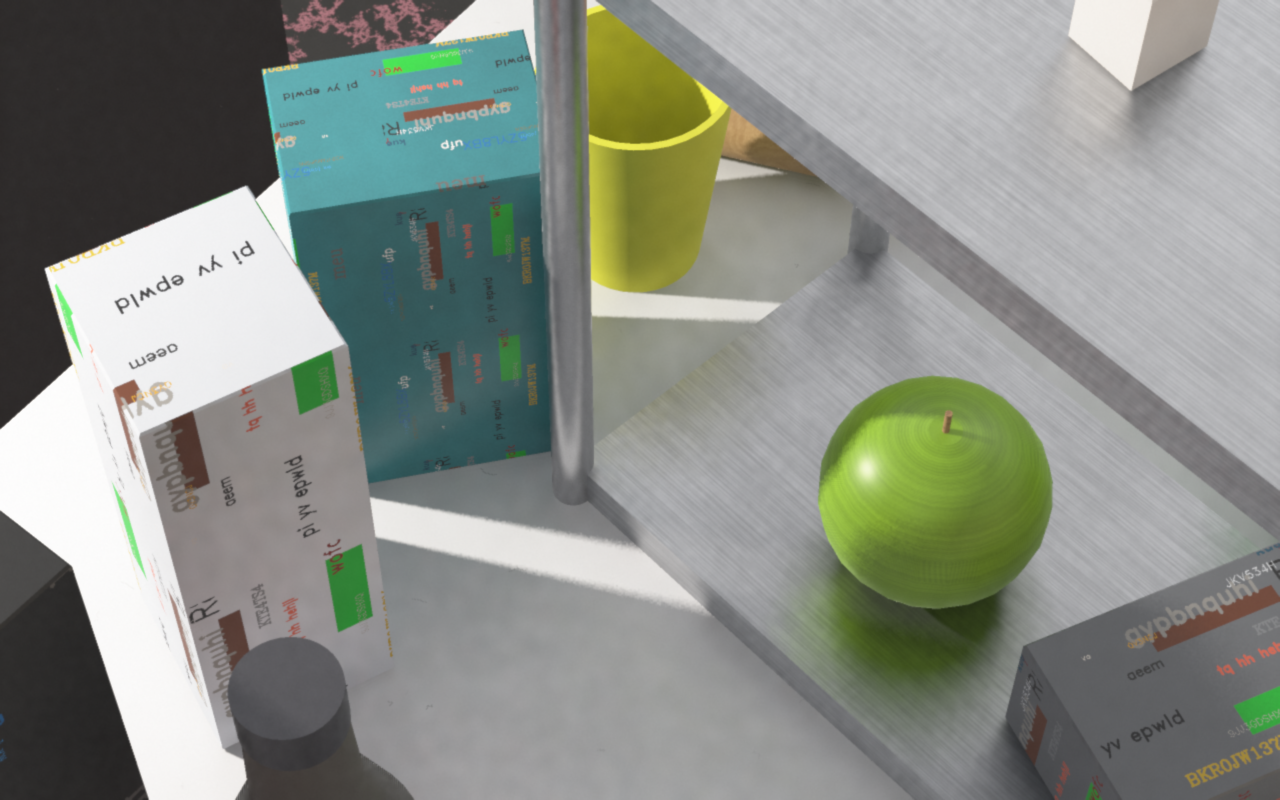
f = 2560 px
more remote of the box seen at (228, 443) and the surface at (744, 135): The surface at (744, 135).
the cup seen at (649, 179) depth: 0.95 m.
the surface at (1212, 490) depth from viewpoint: 0.97 m.
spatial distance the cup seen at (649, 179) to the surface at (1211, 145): 0.31 m.
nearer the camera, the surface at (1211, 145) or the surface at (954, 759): The surface at (1211, 145).
